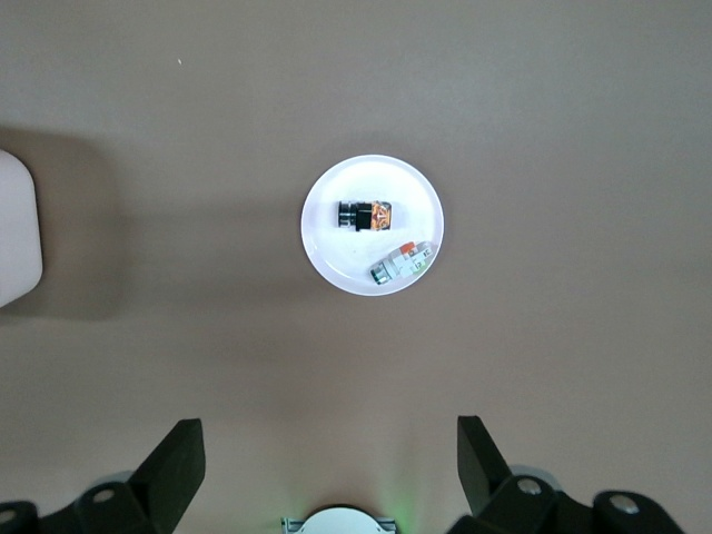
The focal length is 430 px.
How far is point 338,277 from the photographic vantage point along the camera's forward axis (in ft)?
1.92

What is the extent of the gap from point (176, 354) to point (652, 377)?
70.4cm

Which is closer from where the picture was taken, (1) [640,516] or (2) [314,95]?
(1) [640,516]

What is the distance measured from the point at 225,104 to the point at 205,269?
220 millimetres

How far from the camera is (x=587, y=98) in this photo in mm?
528

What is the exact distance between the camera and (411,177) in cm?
55.0

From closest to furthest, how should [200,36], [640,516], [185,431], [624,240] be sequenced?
[640,516] < [185,431] < [200,36] < [624,240]

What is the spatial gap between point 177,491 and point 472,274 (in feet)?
1.68

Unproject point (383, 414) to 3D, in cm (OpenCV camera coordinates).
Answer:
(3.7, 22.1, 65.3)

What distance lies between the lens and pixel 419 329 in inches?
24.21

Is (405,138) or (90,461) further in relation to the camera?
(90,461)

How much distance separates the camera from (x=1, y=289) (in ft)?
1.66

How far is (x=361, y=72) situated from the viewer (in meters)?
0.52

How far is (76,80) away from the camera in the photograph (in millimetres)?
530

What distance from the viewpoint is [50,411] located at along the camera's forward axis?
65.9 cm

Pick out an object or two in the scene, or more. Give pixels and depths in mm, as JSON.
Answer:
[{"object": "white plate", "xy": [350, 254], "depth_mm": 581}]

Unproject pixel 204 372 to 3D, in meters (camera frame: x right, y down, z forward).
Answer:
(-0.230, 0.154, 0.638)

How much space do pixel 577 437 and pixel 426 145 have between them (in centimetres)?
50.2
